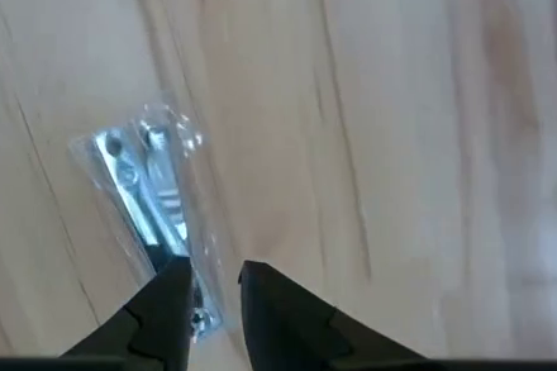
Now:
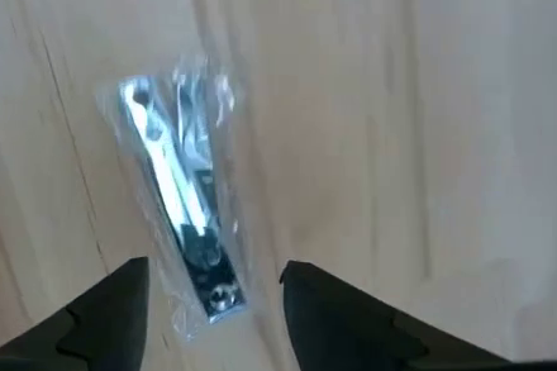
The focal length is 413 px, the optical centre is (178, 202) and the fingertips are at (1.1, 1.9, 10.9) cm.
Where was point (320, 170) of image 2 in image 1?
[274, 191]
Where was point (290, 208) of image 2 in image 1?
[251, 228]
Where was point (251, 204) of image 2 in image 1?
[217, 229]
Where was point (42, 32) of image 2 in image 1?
[15, 91]
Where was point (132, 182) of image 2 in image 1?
[111, 225]
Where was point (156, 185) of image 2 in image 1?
[133, 224]
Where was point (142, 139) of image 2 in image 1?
[116, 184]
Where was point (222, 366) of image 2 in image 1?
out of view
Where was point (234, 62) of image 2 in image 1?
[193, 107]
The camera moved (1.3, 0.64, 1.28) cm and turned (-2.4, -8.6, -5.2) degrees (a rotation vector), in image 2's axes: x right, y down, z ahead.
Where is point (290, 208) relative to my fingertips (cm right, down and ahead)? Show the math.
In image 1: (251, 228)
Lens distortion: small
With the camera's turn undone = (251, 228) rotated by (2.4, 8.6, 5.2) degrees = (315, 221)
Disparity in x = 315 − 290 = 25 px
Pixels from centre = 315 − 178 = 137 px
Depth = (focal length × move right − pixels from centre × move ahead) / disparity = (413 × 1.3 − 137 × 1.28) / 25 = (536.9 − 175.36) / 25 = 361.54 / 25 = 14.5 cm
Right of the camera = (x − centre x) × depth / focal length = (290 − 178) × 14.5 / 413 = 3.9 cm
Down from the camera = (y − centre y) × depth / focal length = (208 − 202) × 14.5 / 413 = 0.2 cm
Offset = (right, down, depth) − fingertips = (3.9, 0.2, 14.5) − (1.1, 1.9, 10.9) = (2.8, -1.7, 3.6) cm
Would closing now pinch that exact spot? no
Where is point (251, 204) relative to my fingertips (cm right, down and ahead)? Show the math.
In image 1: (217, 229)
Lens distortion: small
With the camera's turn undone = (217, 229) rotated by (2.4, 8.6, 5.2) degrees = (279, 218)
Disparity in x = 279 − 251 = 28 px
Pixels from centre = 279 − 178 = 101 px
Depth = (focal length × move right − pixels from centre × move ahead) / disparity = (413 × 1.3 − 101 × 1.28) / 28 = (536.9 − 129.28) / 28 = 407.62 / 28 = 14.6 cm
Right of the camera = (x − centre x) × depth / focal length = (251 − 178) × 14.6 / 413 = 2.6 cm
Down from the camera = (y − centre y) × depth / focal length = (204 − 202) × 14.6 / 413 = 0.1 cm
Offset = (right, down, depth) − fingertips = (2.6, 0.1, 14.6) − (1.1, 1.9, 10.9) = (1.5, -1.8, 3.7) cm
Would closing now pinch that exact spot? no
